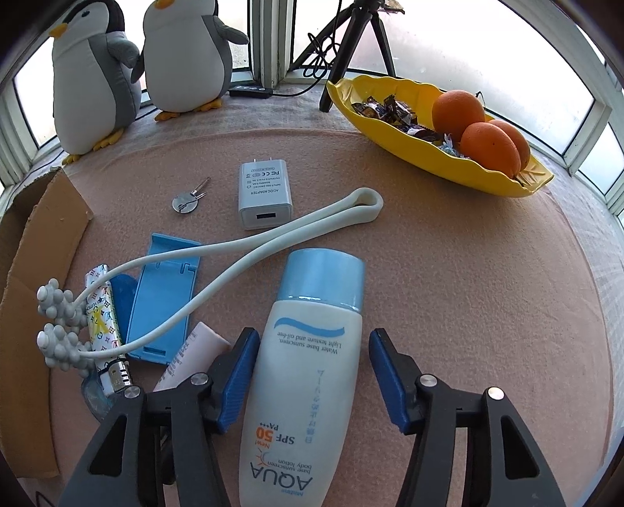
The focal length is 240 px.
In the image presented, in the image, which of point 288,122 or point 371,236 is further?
point 288,122

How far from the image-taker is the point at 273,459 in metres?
0.076

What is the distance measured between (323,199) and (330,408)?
14.0cm

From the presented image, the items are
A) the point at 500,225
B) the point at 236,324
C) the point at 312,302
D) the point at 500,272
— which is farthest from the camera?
the point at 500,225

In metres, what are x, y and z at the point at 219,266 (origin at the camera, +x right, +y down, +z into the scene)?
(-0.059, -0.003, 0.143)

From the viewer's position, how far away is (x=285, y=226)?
14.4cm

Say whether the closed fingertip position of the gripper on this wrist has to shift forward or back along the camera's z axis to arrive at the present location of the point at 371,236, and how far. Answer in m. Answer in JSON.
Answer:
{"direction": "forward", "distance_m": 0.033}

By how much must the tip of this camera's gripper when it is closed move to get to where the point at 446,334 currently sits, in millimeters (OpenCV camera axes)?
(83, 3, 3)

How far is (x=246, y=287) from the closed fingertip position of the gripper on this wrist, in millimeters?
50

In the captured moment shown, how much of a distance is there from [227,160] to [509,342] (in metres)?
0.279

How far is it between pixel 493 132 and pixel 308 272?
0.778 feet

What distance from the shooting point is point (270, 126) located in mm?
229

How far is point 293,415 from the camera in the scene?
8.3cm

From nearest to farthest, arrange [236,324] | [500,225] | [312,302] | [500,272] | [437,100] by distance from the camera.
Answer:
[312,302] < [236,324] < [500,272] < [500,225] < [437,100]

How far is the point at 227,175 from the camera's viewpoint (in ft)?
0.603

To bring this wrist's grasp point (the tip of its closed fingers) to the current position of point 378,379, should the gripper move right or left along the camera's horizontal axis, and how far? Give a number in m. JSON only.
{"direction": "right", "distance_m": 0.028}

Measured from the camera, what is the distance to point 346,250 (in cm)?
15.5

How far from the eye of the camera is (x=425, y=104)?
244 millimetres

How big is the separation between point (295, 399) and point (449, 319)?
11.0 centimetres

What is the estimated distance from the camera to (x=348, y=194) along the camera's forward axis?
0.180 meters

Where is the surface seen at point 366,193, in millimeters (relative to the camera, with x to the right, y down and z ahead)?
(38, -56, 164)

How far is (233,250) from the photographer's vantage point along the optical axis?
0.135 metres

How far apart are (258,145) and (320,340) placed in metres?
0.194

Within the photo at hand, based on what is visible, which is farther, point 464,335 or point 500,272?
point 500,272

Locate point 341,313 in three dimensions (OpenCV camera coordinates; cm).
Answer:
(1.2, 1.8, 10.4)

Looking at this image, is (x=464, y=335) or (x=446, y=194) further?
(x=446, y=194)

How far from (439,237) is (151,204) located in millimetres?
237
